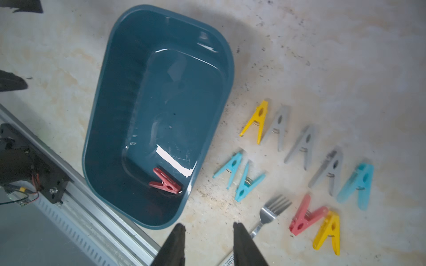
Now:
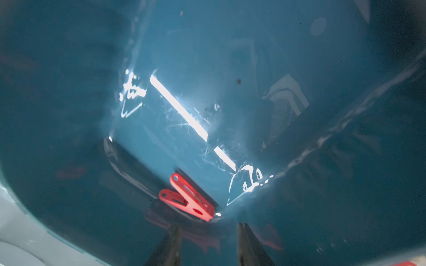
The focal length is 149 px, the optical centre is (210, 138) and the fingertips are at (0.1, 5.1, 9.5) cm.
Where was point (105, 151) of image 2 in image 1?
[122, 163]
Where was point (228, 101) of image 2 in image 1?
[173, 123]
